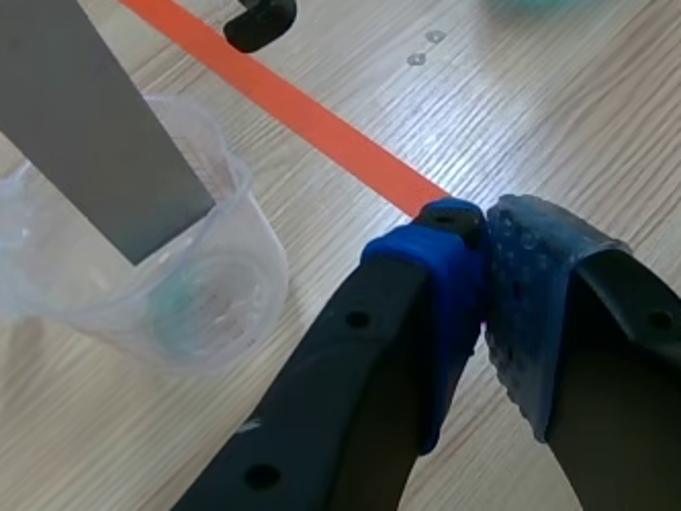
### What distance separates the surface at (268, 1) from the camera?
Depth: 15.5 cm.

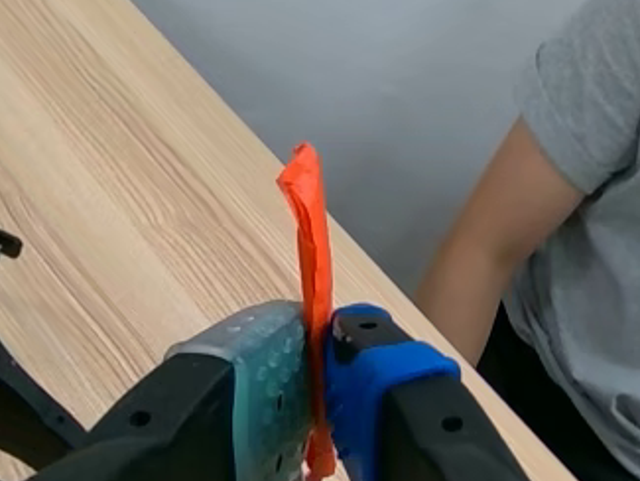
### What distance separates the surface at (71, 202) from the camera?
Depth: 56.1 cm.

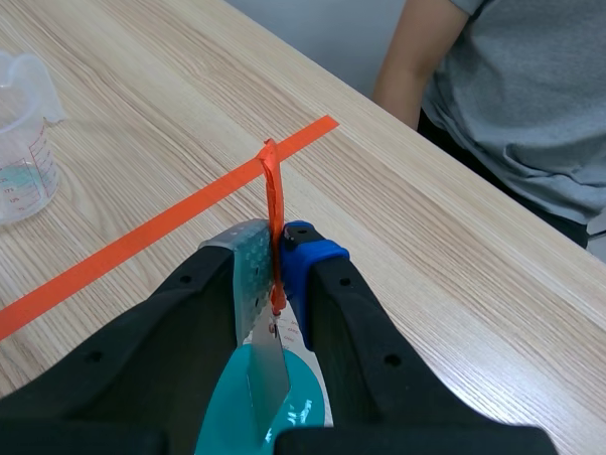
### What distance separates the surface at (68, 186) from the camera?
Depth: 33.5 cm.

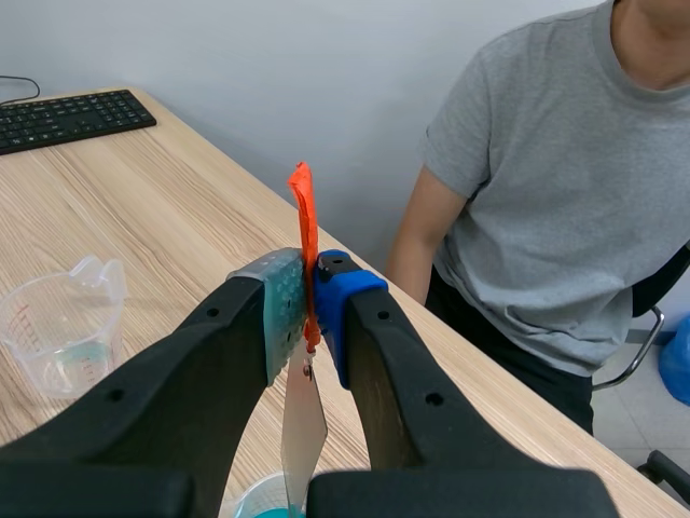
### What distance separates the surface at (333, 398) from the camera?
Depth: 43.7 cm.

